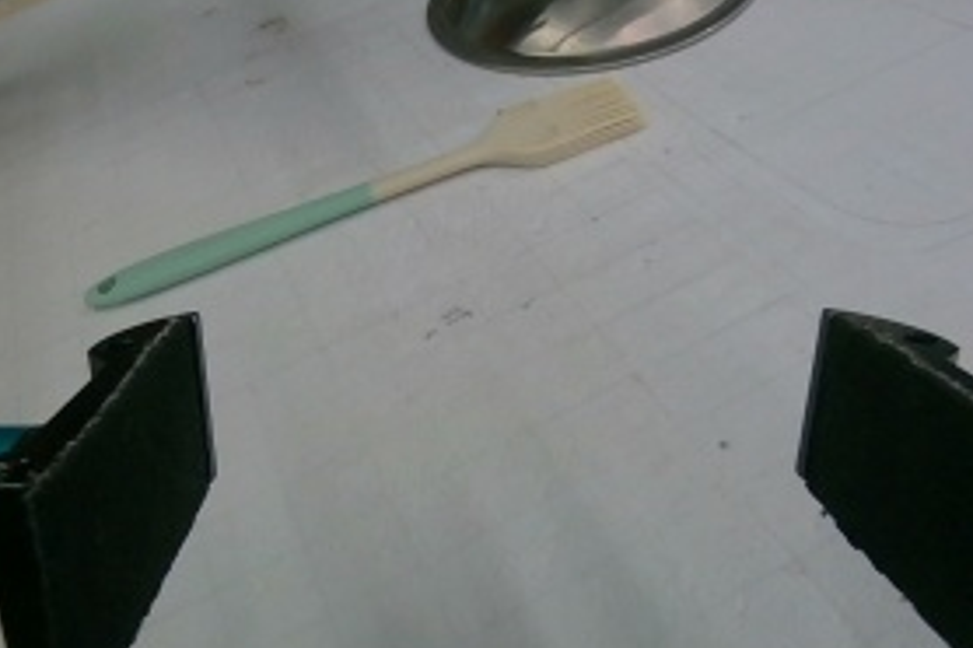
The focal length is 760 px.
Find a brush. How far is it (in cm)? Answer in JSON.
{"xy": [568, 124], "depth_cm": 26.7}
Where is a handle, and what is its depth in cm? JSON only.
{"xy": [239, 243], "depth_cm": 26.6}
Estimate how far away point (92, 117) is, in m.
0.36
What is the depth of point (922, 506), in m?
0.08
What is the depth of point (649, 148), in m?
0.26
